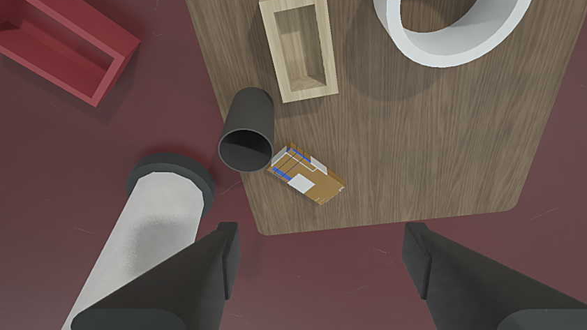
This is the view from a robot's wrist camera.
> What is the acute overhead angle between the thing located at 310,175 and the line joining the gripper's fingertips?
42°
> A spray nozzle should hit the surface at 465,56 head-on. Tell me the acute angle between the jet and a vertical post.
0°
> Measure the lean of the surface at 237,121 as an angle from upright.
1°
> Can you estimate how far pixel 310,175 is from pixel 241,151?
0.091 m
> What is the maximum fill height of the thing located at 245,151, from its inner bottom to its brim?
0.067 m
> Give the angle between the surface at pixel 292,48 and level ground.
0°
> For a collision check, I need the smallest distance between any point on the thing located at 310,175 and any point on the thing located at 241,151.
0.033 m
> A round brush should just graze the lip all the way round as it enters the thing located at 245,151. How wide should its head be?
0.040 m
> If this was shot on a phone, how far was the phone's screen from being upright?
51°
